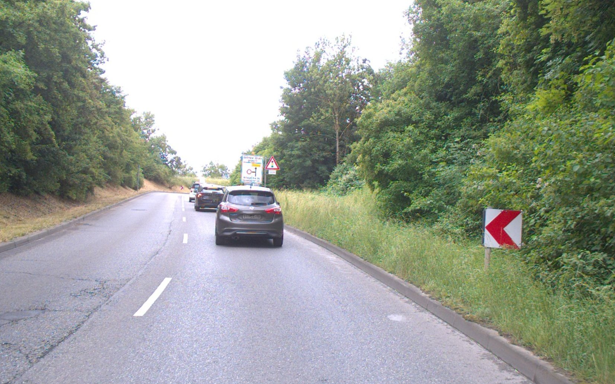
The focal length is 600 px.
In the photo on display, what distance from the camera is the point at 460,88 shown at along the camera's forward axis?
57.4ft

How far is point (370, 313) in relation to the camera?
7.66 meters

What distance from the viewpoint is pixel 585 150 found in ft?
23.5

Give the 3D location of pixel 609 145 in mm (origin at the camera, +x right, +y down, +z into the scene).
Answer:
(3237, -476, 6395)

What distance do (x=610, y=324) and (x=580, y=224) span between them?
248 cm

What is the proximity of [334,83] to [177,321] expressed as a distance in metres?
45.8

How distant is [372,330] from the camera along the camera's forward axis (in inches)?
264

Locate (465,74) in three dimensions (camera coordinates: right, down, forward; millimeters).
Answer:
(4461, -3157, 16925)

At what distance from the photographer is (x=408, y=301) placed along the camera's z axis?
847cm

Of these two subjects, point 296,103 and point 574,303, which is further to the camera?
point 296,103

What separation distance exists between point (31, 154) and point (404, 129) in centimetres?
1194

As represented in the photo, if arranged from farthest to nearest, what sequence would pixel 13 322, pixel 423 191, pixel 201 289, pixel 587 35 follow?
pixel 423 191
pixel 587 35
pixel 201 289
pixel 13 322

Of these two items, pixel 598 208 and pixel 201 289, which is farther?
pixel 201 289

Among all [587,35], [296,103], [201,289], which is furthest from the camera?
[296,103]

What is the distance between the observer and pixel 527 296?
6241 millimetres

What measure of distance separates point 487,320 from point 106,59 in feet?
64.5

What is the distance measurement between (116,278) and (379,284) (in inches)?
170

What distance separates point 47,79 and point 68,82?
47.9 inches

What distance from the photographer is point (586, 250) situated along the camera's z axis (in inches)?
228

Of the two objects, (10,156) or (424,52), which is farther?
(10,156)

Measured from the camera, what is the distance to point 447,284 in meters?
8.35

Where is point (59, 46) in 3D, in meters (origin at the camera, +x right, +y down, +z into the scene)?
(-8.89, -4.97, 21.67)

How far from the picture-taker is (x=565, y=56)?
38.9ft
